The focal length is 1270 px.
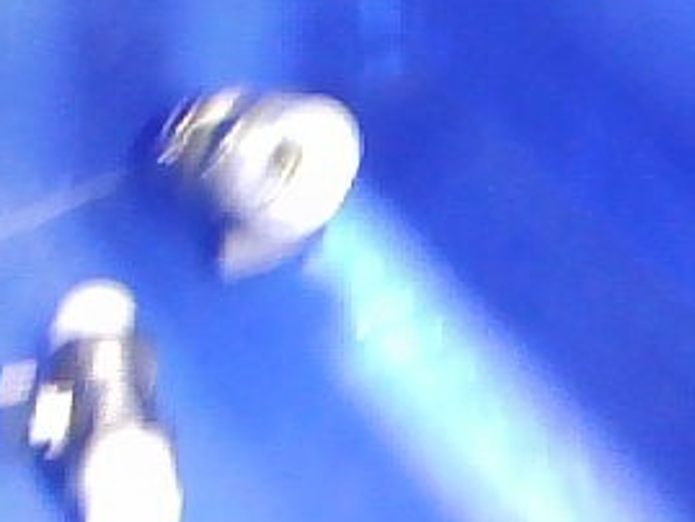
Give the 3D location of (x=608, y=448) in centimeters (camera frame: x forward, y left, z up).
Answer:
(43.2, -8.6, -6.2)

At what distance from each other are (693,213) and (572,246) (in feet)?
0.17

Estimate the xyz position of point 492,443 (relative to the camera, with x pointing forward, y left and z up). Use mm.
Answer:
(438, -49, -62)

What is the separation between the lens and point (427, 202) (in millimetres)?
521

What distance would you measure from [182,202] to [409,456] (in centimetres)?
15.7

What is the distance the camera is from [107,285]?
49.2 centimetres

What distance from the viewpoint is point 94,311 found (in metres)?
0.47

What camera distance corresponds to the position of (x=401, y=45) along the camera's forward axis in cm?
57.7

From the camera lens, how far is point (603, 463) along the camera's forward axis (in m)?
0.43

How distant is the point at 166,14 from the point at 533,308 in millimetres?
185

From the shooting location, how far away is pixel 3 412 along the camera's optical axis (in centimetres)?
45.7

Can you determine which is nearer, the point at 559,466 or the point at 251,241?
the point at 559,466

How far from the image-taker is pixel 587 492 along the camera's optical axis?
422 mm

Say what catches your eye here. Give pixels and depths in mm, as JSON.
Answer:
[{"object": "valve", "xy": [107, 417], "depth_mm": 429}, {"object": "blue box", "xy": [654, 282], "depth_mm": 479}]

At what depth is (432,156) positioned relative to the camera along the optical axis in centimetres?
54.1

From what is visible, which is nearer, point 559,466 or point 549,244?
point 559,466

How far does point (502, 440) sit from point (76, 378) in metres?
0.15
